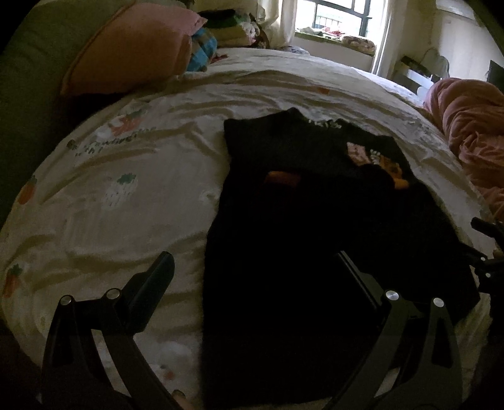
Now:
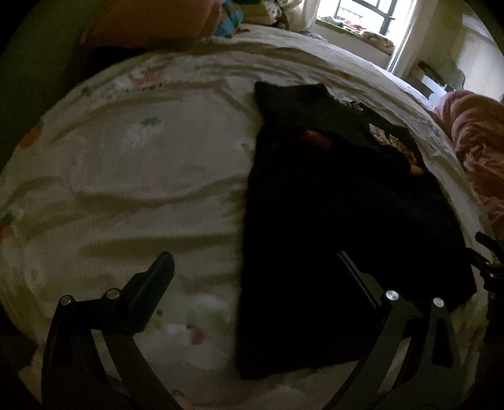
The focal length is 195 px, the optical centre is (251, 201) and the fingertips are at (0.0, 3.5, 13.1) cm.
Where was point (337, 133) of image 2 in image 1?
[307, 167]
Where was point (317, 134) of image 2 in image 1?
[283, 174]
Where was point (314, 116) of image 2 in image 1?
[283, 150]
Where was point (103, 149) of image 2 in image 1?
[87, 209]
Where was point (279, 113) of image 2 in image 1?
[247, 153]
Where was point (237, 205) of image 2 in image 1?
[199, 262]
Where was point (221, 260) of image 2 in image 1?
[185, 314]
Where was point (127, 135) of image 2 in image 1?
[107, 194]
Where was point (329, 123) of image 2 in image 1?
[300, 154]
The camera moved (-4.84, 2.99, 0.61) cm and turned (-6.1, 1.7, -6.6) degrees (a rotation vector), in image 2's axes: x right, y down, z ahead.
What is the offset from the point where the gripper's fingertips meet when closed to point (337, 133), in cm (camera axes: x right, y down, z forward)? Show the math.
Match in image 1: (307, 167)
Lens distortion: too large to triangulate
Depth ≈ 24.1 cm
Right of the camera ≈ 12.1 cm
Down from the camera ≈ -9.4 cm
From the fingertips = (right, down, depth) − fingertips = (12.1, -9.4, 24.1) − (0.0, 3.5, 13.1) = (12.1, -12.9, 11.0) cm
Between the fingers? no
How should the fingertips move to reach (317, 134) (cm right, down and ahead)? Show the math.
Match in image 1: (283, 174)
Lens distortion: too large to triangulate
Depth ≈ 23.0 cm
Right of the camera ≈ 8.5 cm
Down from the camera ≈ -8.6 cm
From the fingertips = (right, down, depth) − fingertips = (8.5, -8.6, 23.0) − (0.0, 3.5, 13.1) = (8.5, -12.1, 9.9) cm
Between the fingers? no
